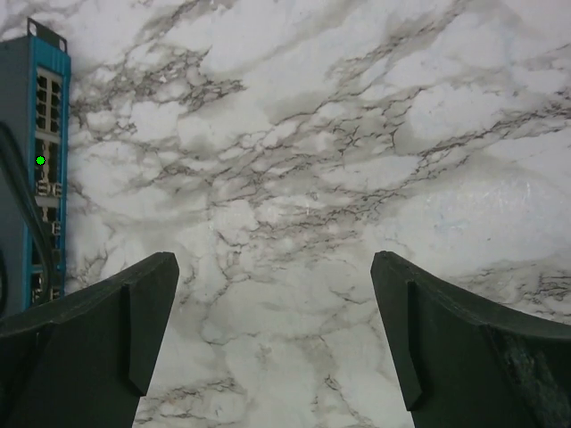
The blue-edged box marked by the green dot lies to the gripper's left.
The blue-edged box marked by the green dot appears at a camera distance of 346 millimeters.
